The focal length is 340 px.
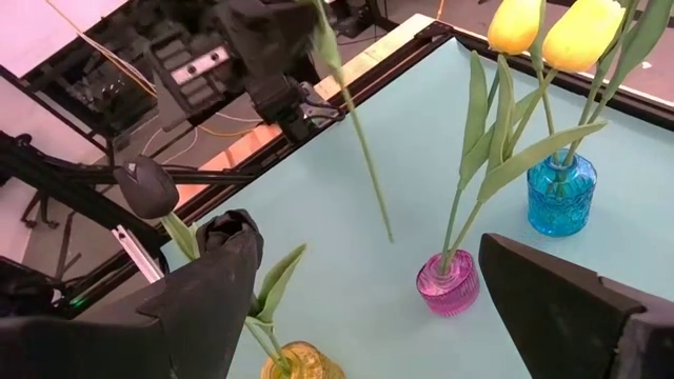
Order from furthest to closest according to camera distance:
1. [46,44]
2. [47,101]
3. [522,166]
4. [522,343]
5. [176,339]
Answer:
[47,101] > [46,44] > [522,166] > [522,343] > [176,339]

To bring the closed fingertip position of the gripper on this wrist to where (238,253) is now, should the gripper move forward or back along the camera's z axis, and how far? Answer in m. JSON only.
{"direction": "back", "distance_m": 0.021}

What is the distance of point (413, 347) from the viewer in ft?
1.298

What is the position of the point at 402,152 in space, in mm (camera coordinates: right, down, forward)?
(100, -65, 575)

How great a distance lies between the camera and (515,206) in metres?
0.444

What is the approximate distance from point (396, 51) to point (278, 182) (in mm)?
389

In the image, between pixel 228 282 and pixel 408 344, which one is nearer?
pixel 228 282

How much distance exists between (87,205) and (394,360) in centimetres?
54.1

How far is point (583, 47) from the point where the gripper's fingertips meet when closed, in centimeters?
20.1

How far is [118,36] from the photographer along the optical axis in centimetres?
263.1

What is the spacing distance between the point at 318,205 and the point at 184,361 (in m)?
0.512

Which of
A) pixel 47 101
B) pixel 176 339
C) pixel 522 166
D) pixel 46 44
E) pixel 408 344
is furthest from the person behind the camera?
pixel 47 101

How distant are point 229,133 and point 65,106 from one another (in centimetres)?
158.7

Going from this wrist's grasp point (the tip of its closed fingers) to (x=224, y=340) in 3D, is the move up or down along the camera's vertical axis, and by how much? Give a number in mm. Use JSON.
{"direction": "down", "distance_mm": 18}

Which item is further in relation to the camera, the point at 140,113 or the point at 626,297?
the point at 140,113

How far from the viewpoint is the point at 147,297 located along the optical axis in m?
0.064

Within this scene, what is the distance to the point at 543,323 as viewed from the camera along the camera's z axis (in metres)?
0.078

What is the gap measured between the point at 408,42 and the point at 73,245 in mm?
2930

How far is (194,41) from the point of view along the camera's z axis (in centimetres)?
24.3

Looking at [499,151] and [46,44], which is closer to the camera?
[499,151]

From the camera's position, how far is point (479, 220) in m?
0.453

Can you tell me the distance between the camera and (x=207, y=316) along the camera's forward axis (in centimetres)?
7.3

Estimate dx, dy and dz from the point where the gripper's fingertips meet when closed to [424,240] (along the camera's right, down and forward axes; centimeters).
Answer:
(10.1, 5.0, 35.9)

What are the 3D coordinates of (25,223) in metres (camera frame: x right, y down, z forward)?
(-2.748, 0.285, 2.917)

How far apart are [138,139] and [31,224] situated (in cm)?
117.5

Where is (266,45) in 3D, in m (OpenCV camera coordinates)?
(-0.053, -0.100, 0.235)

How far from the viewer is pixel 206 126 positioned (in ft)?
8.564
